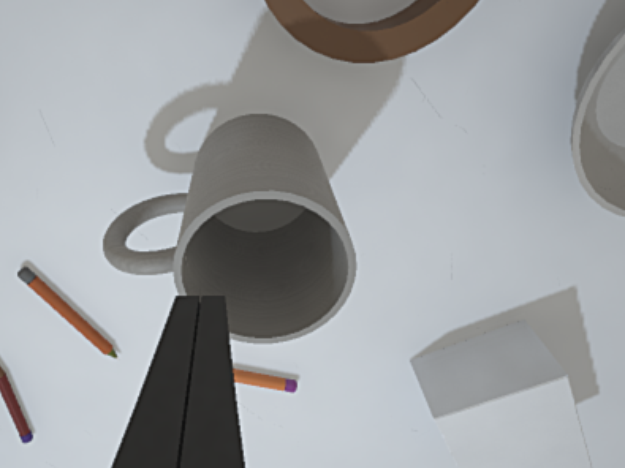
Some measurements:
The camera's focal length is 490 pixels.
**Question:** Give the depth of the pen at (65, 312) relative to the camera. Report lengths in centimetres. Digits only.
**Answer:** 28.0

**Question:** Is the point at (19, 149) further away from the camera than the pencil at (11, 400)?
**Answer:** No

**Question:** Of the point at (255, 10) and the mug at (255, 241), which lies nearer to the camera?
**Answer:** point at (255, 10)

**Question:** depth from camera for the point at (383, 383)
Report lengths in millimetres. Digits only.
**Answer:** 349

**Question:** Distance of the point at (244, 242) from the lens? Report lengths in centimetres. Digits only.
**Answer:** 26.1

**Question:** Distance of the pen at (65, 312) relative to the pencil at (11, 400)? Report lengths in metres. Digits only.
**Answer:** 0.094

